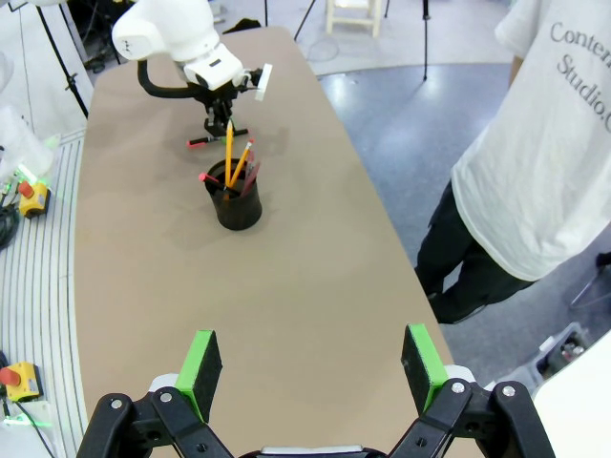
Input: What's the range from the camera to the surface at <476, 63>?
Output: around 8.2 feet
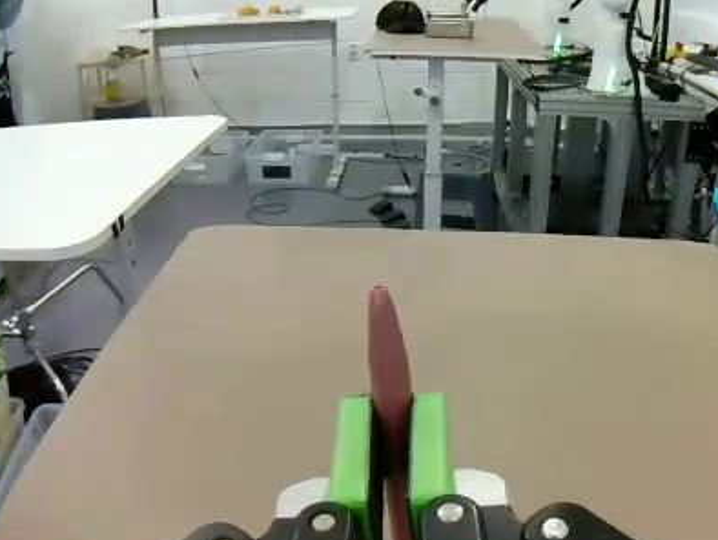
Input: What's the range from the camera to the surface at <79, 51>?
Output: around 12.6 feet
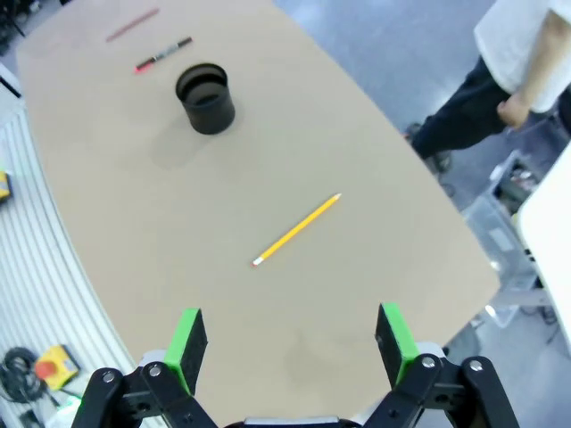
Input: What's the range from the camera to the surface at <155, 82>?
Output: around 1.8 feet
